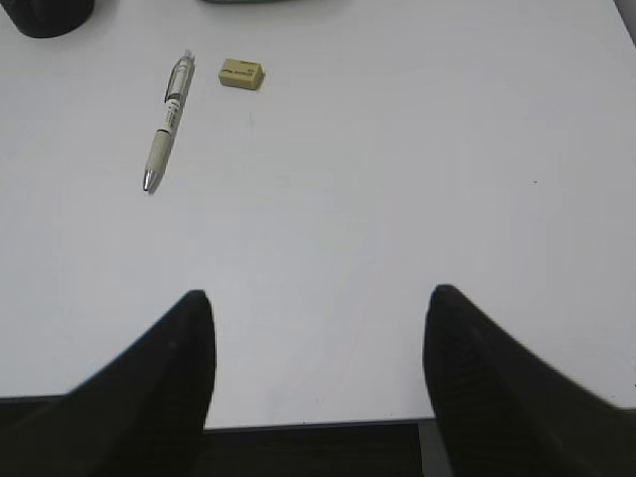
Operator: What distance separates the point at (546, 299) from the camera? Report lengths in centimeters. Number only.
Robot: 33.0
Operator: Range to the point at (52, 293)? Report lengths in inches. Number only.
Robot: 14.2
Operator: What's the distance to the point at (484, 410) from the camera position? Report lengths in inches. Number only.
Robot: 3.4
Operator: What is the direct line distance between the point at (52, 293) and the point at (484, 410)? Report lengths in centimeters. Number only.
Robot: 34.4
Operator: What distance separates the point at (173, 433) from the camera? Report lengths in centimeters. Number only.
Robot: 9.4
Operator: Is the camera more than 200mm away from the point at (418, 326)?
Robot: Yes
